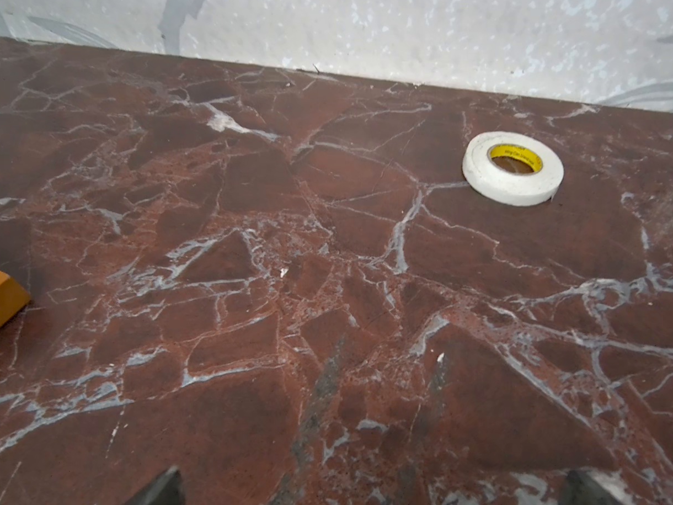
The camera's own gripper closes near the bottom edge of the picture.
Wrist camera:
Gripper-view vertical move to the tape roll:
up
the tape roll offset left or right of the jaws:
4.4 inches right
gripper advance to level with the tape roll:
9.2 inches
